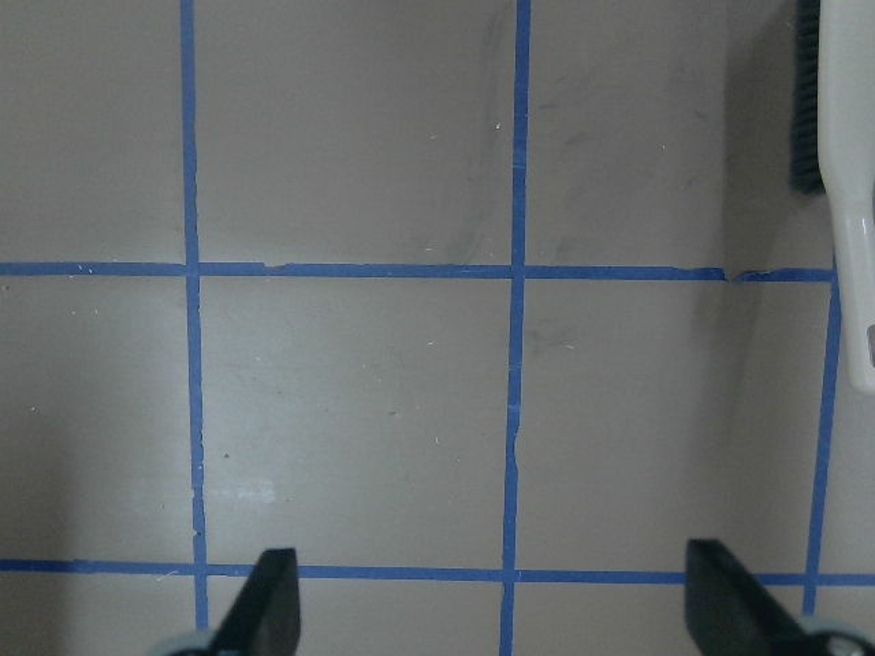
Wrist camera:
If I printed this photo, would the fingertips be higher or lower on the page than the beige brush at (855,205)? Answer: The fingertips are lower in the photo.
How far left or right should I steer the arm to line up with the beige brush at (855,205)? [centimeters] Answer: Something like 25.5 centimeters right.
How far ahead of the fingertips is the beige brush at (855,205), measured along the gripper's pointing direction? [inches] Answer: Estimated 10.5 inches.
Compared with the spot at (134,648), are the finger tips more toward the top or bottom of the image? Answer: The finger tips are nearer the top of the image than the spot at (134,648).
